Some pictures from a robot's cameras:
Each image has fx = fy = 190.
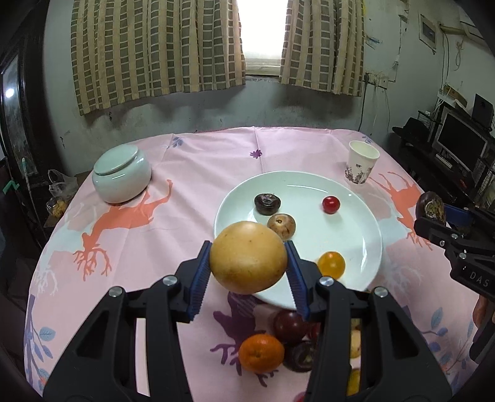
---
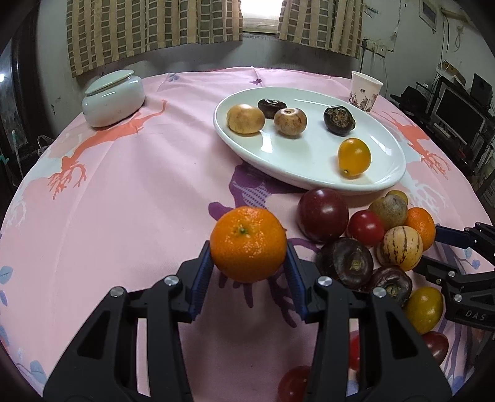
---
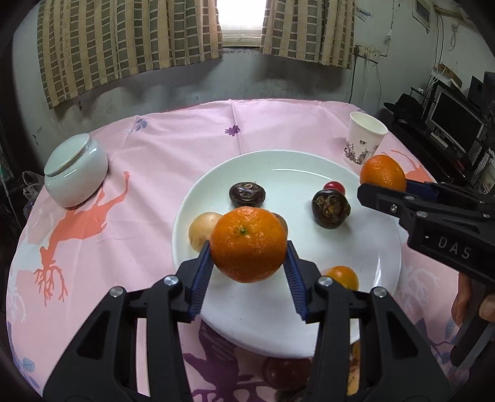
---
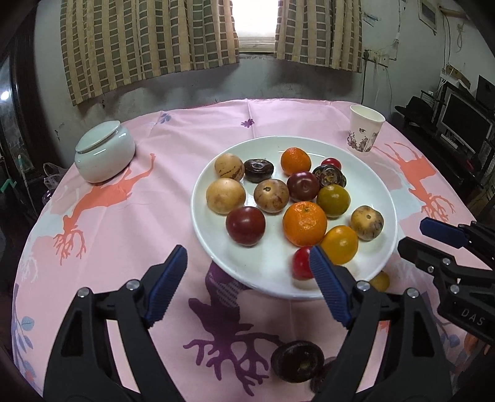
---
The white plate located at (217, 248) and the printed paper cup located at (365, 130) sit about 30.6 centimeters from each other.
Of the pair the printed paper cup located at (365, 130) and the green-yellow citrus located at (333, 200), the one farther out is the printed paper cup.
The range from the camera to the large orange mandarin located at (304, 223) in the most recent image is 17.3 centimeters.
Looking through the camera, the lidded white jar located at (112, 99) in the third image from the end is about 23.6 centimeters away.
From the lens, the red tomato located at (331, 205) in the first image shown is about 29.8 centimeters away.
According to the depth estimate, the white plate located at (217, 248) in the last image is 17.5 centimeters from the camera.
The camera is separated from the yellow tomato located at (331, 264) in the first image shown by 20.2 centimeters.
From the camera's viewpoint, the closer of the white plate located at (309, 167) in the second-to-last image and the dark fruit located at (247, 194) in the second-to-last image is the dark fruit.
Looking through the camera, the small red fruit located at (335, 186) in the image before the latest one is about 22.5 centimeters away.
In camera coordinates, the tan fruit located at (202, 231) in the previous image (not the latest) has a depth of 17.1 centimeters.
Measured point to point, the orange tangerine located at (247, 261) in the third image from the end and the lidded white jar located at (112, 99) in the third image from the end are 34.0 centimeters apart.
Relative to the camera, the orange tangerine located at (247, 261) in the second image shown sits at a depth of 9.1 centimeters.
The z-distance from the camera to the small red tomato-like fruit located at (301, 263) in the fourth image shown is 15.0 centimeters.
